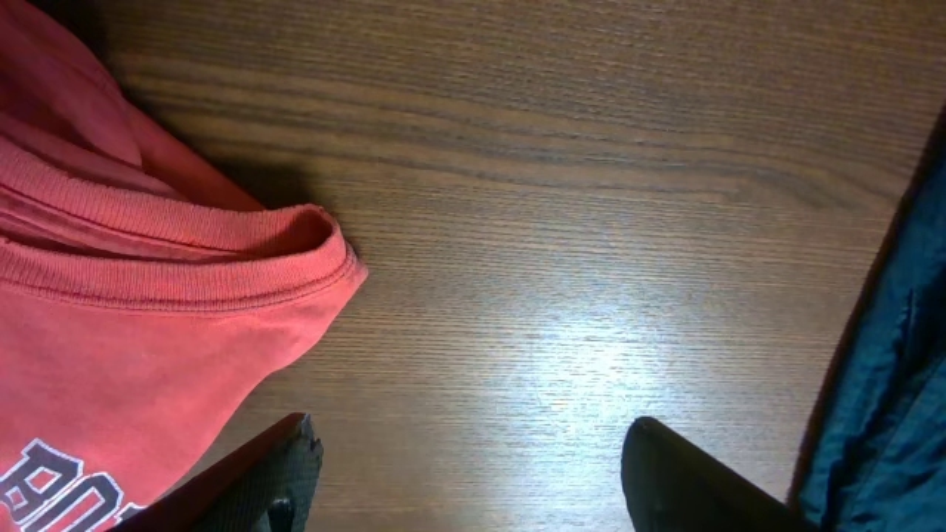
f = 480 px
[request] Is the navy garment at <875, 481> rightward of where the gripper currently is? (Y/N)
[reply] Y.
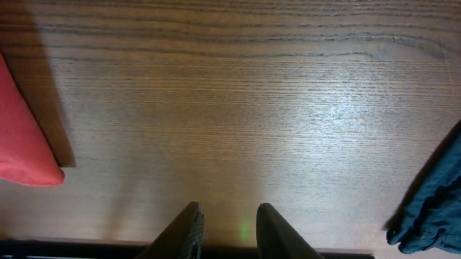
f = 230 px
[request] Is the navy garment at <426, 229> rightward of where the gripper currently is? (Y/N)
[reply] Y.
